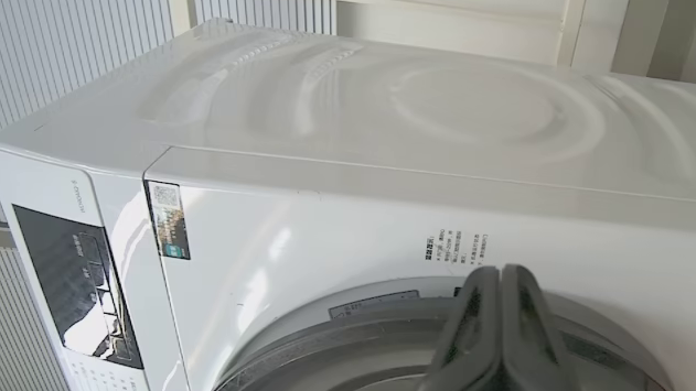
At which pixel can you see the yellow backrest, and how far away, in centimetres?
Yellow backrest not found
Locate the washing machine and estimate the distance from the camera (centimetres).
(552,161), 44.4 centimetres
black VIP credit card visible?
Nope
